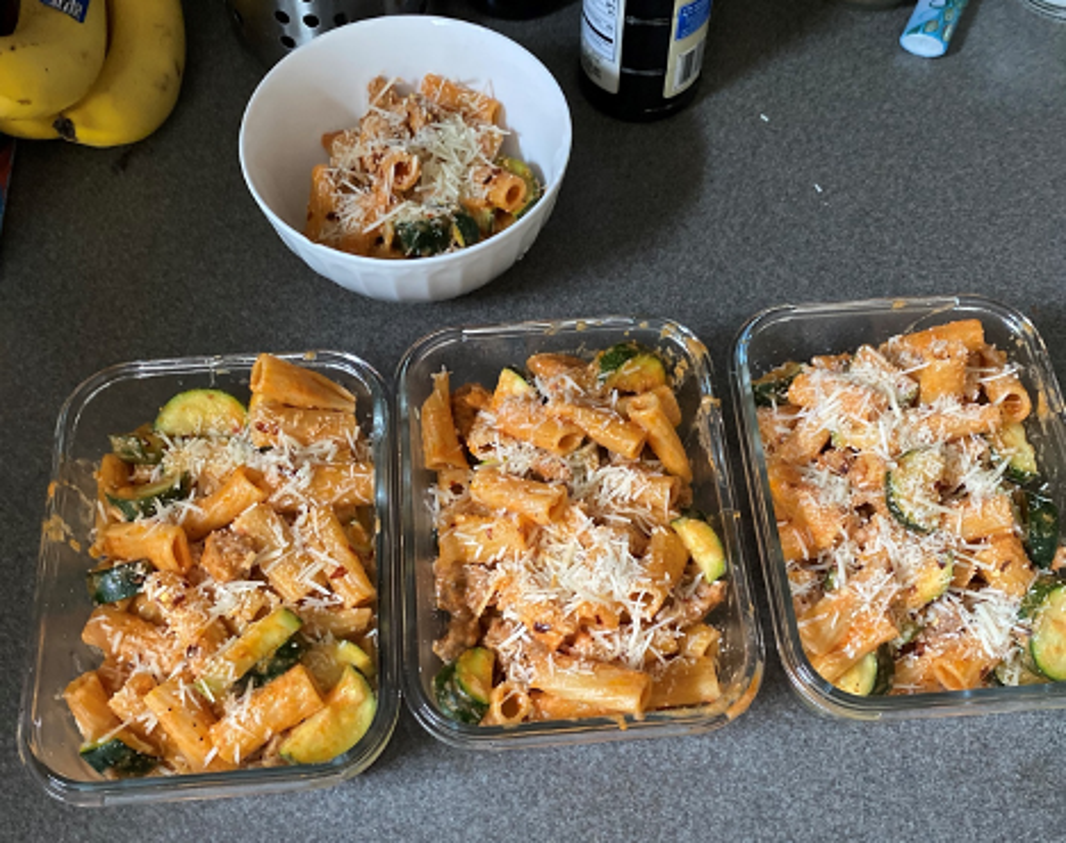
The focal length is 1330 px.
width of the glass meal prep container near <74, 561>: 0.15 metres.
the sliced zucchini near <247, 652> actual length: 0.05 metres.
the white ceramic bowl width across: 0.16 metres.
the pasta tube near <520, 495> long side: 0.04 metres.
farther from viewpoint the white ceramic bowl vs the pasta tube near <520, 495>: The white ceramic bowl.
the glass meal prep container near <74, 561> depth from viewpoint: 0.57 metres.
